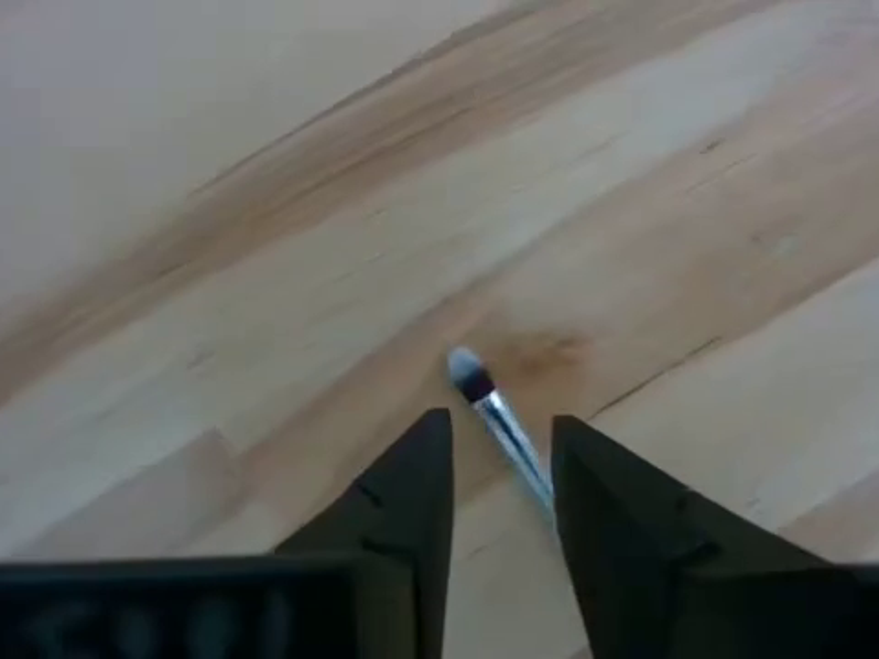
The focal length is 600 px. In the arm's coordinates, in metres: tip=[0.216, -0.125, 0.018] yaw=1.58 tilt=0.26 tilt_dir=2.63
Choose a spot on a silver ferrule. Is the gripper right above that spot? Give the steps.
Silver ferrule: at (493, 409)
Going straight down, the gripper lands at: (489, 410)
Error right in the image ≈ 0.001 m
Error up in the image ≈ 0.001 m
Image right, in the arm's axes = (cos(yaw), sin(yaw)) = (cos(1.58), sin(1.58)) = (-0.009, 1.000)
Image up, in the arm's axes = (-sin(yaw), cos(yaw)) = (-1.000, -0.009)
Move = error right × image right + error up × image up = 0.001 × (-0.009, 1.000) + 0.001 × (-1.000, -0.009) = (-0.001, 0.001) m
Target = tip + move = (0.216, -0.125) + (-0.001, 0.001) = (0.215, -0.124) m
Distance to move = √((-0.001)² + 0.001²) = 0.001 m
Lined up (within 0.02 m)? 0.001 < 0.02, so yes
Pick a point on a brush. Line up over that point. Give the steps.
Brush: at (469, 374)
Going straight down, the gripper lands at: (489, 410)
Error right in the image ≈ -0.004 m
Error up in the image ≈ 0.008 m
Image right, in the arm's axes = (cos(yaw), sin(yaw)) = (cos(1.58), sin(1.58)) = (-0.009, 1.000)
Image up, in the arm's axes = (-sin(yaw), cos(yaw)) = (-1.000, -0.009)
Move = error right × image right + error up × image up = -0.004 × (-0.009, 1.000) + 0.008 × (-1.000, -0.009) = (-0.008, -0.004) m
Target = tip + move = (0.216, -0.125) + (-0.008, -0.004) = (0.208, -0.129) m
Distance to move = √((-0.008)² + (-0.004)²) = 0.009 m
Lined up already (within 0.02 m)? 0.009 < 0.02, so yes
